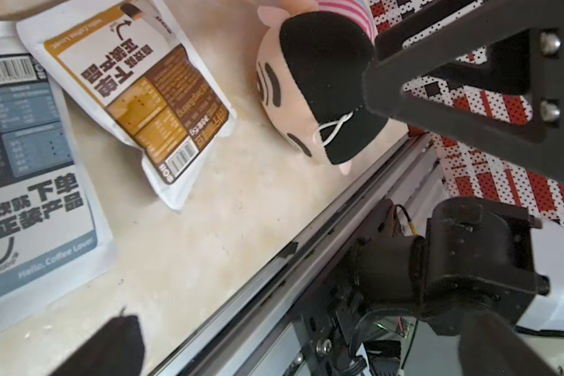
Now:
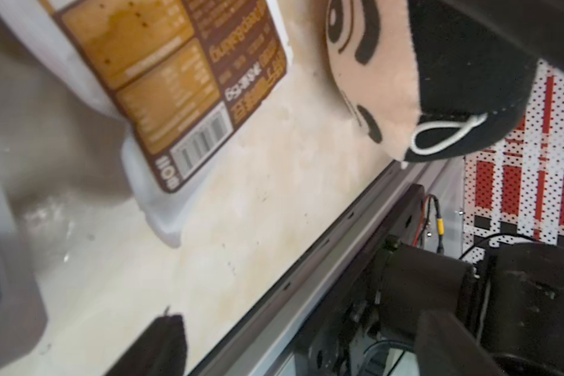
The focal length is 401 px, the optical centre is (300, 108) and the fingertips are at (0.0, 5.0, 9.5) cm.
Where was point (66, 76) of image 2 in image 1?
[113, 132]
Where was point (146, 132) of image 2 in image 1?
[151, 152]
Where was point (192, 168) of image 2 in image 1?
[179, 170]
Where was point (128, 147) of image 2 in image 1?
[144, 161]
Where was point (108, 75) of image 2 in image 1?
[130, 129]
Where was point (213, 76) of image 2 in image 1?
[181, 123]
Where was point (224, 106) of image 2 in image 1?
[190, 138]
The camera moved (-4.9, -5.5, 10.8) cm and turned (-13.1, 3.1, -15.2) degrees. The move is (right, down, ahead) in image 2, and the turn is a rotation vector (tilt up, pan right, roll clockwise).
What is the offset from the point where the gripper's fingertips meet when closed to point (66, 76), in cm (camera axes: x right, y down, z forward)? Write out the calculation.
Same point in image 1: (113, 132)
Lens distortion: small
Corrected for the turn = (113, 132) rotated by (13.1, -3.1, 15.2) degrees = (93, -16)
Shift in y = -16 − 76 = -92 px
Pixels from centre = -16 − 108 = -124 px
Depth = (focal length × move down − pixels from centre × move ahead) / shift = (401 × (-5.5) − (-124) × 10.8) / (-92) = (-2205.5 − (-1339.2)) / (-92) = -866.3 / (-92) = 9.4 cm
Right of the camera = (x − centre x) × depth / focal length = (66 − 300) × 9.4 / 401 = -5.5 cm
Down from the camera = (y − centre y) × depth / focal length = (76 − 108) × 9.4 / 401 = -0.8 cm
From the fingertips = (right, down, depth) − fingertips = (-5.5, -0.8, 9.4) − (0.0, 5.0, 9.5) = (-5.5, -5.8, -0.1) cm
If I closed now, would that point be between the fingertips? no
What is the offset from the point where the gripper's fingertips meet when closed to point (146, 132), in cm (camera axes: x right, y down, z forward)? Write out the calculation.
Same point in image 1: (151, 152)
Lens distortion: small
Corrected for the turn = (151, 152) rotated by (13.1, -3.1, 15.2) degrees = (130, 16)
Shift in y = 16 − 132 = -116 px
Pixels from centre = 16 − 108 = -92 px
Depth = (focal length × move down − pixels from centre × move ahead) / shift = (401 × (-5.5) − (-92) × 10.8) / (-116) = (-2205.5 − (-993.6)) / (-116) = -1211.9 / (-116) = 10.4 cm
Right of the camera = (x − centre x) × depth / focal length = (146 − 300) × 10.4 / 401 = -4.0 cm
Down from the camera = (y − centre y) × depth / focal length = (132 − 108) × 10.4 / 401 = 0.6 cm
From the fingertips = (right, down, depth) − fingertips = (-4.0, 0.6, 10.4) − (0.0, 5.0, 9.5) = (-4.0, -4.4, 0.9) cm
If I closed now, would that point be between the fingertips? no
